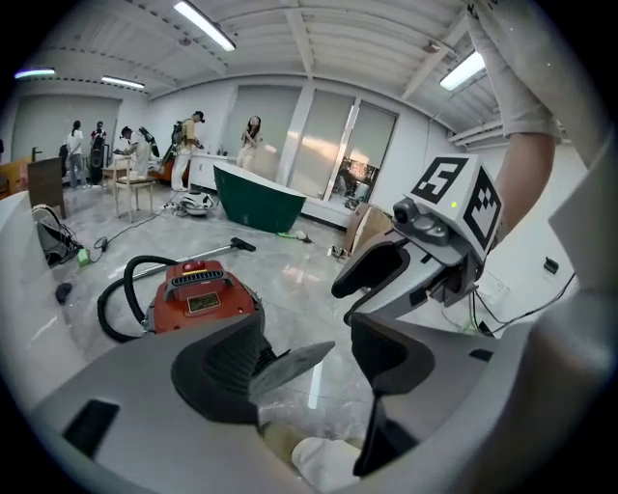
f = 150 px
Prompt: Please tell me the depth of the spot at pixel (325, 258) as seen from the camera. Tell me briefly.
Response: The spot at pixel (325, 258) is at a depth of 1.54 m.

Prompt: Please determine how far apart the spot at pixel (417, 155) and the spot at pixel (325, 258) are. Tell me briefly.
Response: From the spot at pixel (417, 155) to the spot at pixel (325, 258) it is 2.71 m.

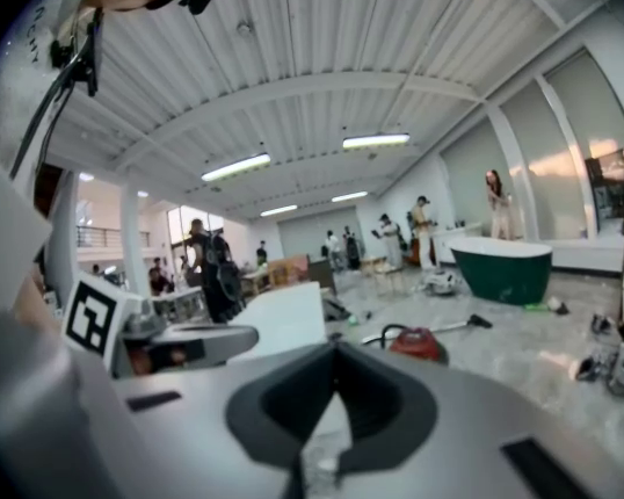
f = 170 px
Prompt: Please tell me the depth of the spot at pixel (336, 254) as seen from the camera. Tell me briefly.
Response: The spot at pixel (336, 254) is at a depth of 6.10 m.

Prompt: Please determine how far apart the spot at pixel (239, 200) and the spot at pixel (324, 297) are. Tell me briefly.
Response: From the spot at pixel (239, 200) to the spot at pixel (324, 297) it is 4.00 m.

